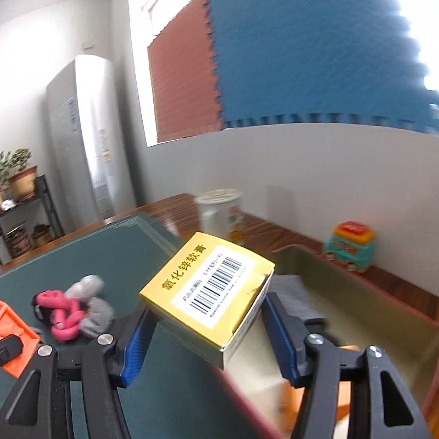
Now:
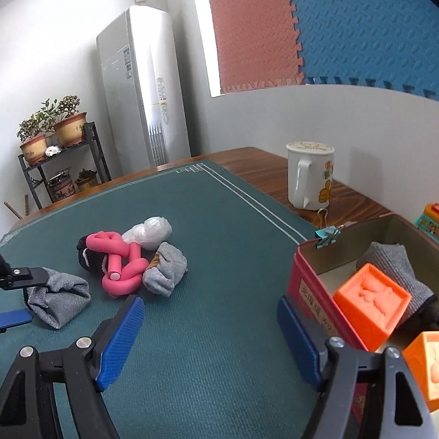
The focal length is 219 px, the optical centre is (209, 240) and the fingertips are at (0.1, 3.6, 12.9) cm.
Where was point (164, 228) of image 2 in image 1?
[95, 284]
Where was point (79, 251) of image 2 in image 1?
[33, 307]
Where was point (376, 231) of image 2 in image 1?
[281, 262]
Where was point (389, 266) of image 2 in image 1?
[276, 296]
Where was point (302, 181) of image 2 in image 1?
[211, 229]
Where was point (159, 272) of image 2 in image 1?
[90, 321]
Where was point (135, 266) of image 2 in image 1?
[75, 317]
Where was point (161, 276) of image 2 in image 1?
[91, 324]
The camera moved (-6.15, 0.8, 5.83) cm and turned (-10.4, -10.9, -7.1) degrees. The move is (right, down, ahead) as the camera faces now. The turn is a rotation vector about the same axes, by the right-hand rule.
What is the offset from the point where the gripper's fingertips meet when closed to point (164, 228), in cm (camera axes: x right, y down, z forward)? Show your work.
In image 1: (95, 284)
Lens distortion: too large to triangulate
Depth ≈ 27.7 cm
Right of the camera = (x − centre x) × depth / focal length = (164 − 209) × 27.7 / 219 = -5.7 cm
Down from the camera = (y − centre y) × depth / focal length = (228 − 240) × 27.7 / 219 = -1.5 cm
Offset = (right, down, depth) − fingertips = (-5.7, -1.5, 27.7) − (0.1, 3.6, 12.9) = (-5.8, -5.1, 14.8) cm
Between the fingers? no
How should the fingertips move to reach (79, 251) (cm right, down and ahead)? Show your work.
In image 1: (33, 307)
Lens distortion: too large to triangulate
Depth ≈ 26.6 cm
Right of the camera ≈ -18.2 cm
Down from the camera ≈ 1.6 cm
Offset = (right, down, depth) − fingertips = (-18.2, 1.6, 26.6) − (0.1, 3.6, 12.9) = (-18.3, -2.0, 13.7) cm
Between the fingers? no
